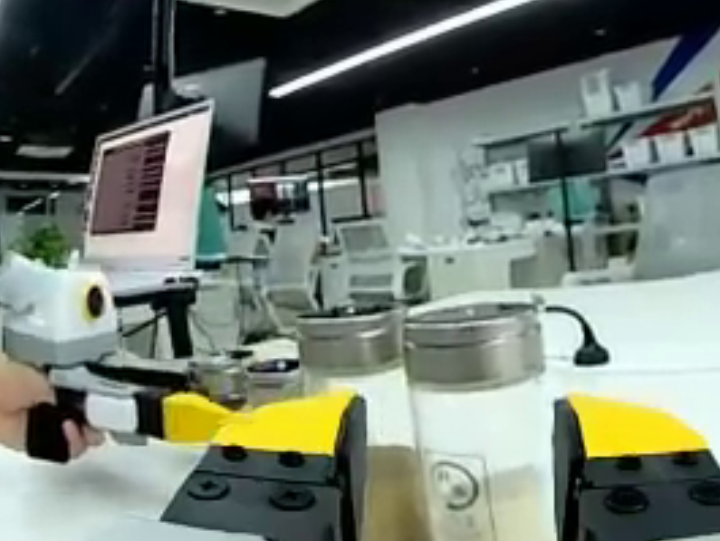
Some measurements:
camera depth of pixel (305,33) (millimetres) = 4438
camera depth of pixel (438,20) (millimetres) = 4205
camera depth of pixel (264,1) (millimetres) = 3437
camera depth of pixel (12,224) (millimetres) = 5045
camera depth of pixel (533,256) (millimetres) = 4048
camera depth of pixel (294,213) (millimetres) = 5449
